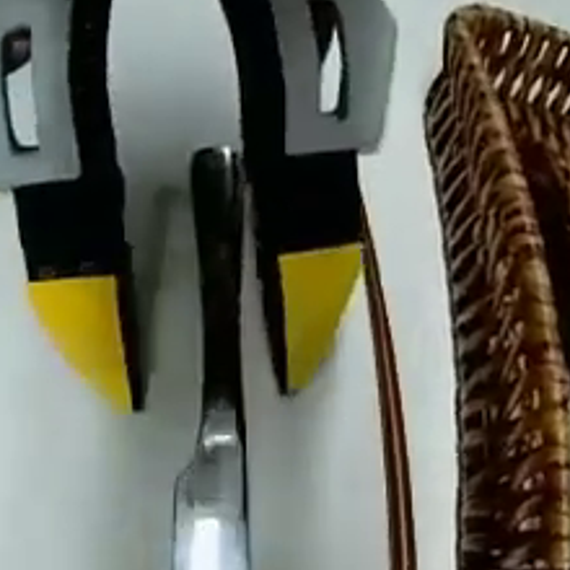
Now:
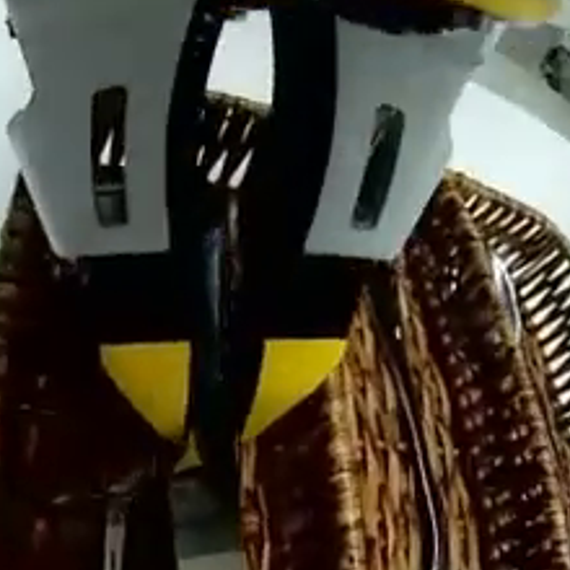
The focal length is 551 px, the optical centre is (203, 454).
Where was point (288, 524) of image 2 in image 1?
out of view
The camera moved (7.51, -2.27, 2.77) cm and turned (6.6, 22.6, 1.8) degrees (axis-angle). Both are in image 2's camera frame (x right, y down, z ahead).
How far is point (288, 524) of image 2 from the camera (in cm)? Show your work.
Match in image 1: out of view, so can't triangulate
Depth ≈ 15.4 cm
